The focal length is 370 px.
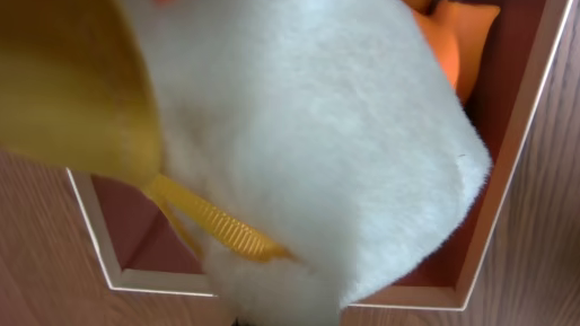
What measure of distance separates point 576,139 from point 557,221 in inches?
2.69

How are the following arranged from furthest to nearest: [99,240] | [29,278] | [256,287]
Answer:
[29,278] > [99,240] > [256,287]

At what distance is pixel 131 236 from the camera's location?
8.36 inches

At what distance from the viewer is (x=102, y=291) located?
34.9 centimetres

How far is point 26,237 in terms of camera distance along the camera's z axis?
1.046 feet

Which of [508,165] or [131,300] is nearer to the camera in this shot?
[508,165]

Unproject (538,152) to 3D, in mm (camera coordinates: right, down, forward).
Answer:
(165, -7, 242)

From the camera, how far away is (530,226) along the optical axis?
0.897ft

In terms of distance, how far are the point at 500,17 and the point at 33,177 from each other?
32.7 cm

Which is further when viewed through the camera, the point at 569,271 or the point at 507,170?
the point at 569,271

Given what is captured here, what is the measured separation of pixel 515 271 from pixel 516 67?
221mm

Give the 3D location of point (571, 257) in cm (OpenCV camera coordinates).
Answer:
(21.9, 7.4, 28.5)

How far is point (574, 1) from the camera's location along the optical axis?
197mm

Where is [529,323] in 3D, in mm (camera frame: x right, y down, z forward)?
(215, 144, 329)

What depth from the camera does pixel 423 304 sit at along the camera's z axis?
0.629 ft

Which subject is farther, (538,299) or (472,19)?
(538,299)

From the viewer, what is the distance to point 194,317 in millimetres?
358

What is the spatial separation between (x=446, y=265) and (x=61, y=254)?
1.044ft

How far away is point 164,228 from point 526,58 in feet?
0.683

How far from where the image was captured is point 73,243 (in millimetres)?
319

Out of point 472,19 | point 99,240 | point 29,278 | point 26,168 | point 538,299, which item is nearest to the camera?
point 472,19

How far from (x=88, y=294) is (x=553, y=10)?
40.9 cm

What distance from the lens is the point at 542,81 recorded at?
13.5 cm
